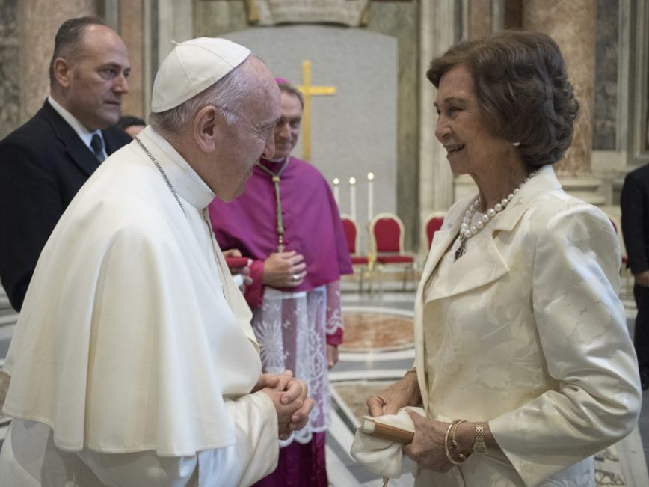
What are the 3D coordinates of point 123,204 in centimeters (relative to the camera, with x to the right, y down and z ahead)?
(-41, -8, 146)

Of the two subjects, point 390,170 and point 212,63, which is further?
point 390,170

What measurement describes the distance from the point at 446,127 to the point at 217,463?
39.6 inches

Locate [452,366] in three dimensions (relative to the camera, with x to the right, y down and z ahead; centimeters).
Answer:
(33, 32, 181)

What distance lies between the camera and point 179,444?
1.33 metres

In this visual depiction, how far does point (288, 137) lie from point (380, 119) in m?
8.57

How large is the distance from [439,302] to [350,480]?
7.34 feet

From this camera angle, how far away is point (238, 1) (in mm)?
11226

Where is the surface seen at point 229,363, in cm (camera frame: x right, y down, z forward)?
(-21, 27, 161)

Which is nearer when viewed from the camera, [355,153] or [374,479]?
[374,479]

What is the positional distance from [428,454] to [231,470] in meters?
0.51

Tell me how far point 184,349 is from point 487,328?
29.3 inches

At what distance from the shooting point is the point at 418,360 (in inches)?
75.9

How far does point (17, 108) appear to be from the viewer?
1019cm

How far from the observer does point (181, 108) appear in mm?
1651

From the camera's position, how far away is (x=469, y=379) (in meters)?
1.78

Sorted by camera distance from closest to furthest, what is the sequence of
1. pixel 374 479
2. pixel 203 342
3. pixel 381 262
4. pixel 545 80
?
pixel 203 342 → pixel 545 80 → pixel 374 479 → pixel 381 262

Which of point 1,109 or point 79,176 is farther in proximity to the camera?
point 1,109

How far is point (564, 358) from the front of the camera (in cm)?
159

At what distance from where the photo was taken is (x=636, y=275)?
547cm

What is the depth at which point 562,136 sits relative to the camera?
5.85ft

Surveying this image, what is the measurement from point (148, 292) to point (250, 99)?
1.80ft

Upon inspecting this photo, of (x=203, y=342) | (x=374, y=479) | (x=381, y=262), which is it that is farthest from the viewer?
(x=381, y=262)
